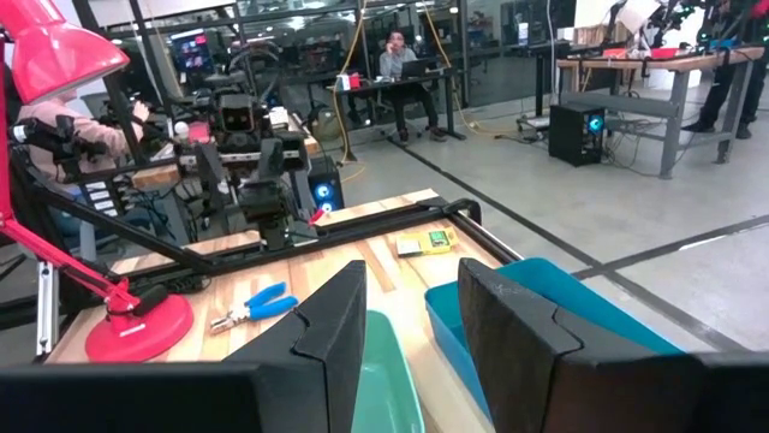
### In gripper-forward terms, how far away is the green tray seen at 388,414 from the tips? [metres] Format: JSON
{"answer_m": 0.223}

